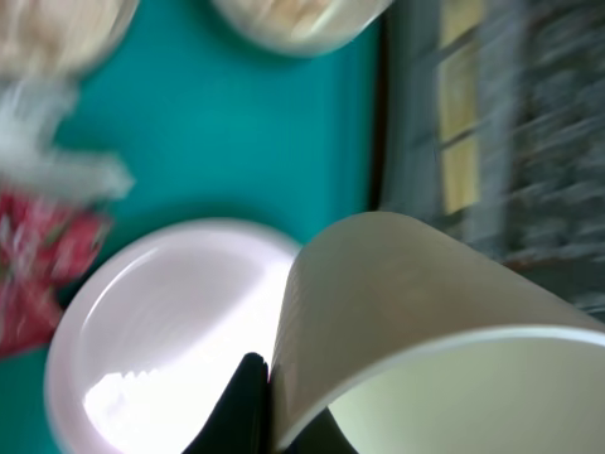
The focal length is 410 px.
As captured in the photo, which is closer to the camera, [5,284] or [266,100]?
[5,284]

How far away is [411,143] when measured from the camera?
26.9cm

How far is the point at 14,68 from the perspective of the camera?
0.197 meters

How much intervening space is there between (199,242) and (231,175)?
0.159 feet

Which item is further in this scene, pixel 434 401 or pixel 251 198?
pixel 251 198

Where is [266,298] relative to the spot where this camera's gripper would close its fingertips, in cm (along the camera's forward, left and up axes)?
(18.6, 1.7, -1.5)

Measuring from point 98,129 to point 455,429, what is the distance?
0.225 metres

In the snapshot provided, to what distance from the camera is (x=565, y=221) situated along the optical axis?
380mm

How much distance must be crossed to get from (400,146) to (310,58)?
0.274 ft

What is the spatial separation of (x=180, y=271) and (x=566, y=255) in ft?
1.125

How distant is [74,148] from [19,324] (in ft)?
0.330

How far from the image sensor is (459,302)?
62 millimetres

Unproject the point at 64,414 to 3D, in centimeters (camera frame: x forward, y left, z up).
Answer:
(23.0, 14.1, -11.1)

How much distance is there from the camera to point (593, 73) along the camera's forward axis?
0.363m

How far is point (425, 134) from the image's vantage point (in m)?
0.260

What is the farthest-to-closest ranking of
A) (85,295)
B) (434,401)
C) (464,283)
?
(85,295)
(434,401)
(464,283)

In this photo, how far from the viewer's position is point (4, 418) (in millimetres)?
230

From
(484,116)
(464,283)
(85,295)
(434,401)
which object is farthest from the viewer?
(484,116)

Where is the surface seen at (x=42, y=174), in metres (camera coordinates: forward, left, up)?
(0.200, 0.134, 0.027)

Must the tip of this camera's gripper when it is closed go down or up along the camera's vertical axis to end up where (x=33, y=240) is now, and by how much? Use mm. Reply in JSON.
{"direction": "up", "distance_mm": 28}

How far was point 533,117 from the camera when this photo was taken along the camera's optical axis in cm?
34.6

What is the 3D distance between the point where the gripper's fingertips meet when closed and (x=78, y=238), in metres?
0.133

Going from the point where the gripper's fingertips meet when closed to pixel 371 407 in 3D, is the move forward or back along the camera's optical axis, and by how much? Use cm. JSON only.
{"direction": "forward", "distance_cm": 1.8}

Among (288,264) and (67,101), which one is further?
(288,264)

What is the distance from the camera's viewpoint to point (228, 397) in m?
0.070

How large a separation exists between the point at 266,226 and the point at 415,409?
7.17 inches

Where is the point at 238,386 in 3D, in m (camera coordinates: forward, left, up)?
(0.074, 0.012, -0.029)
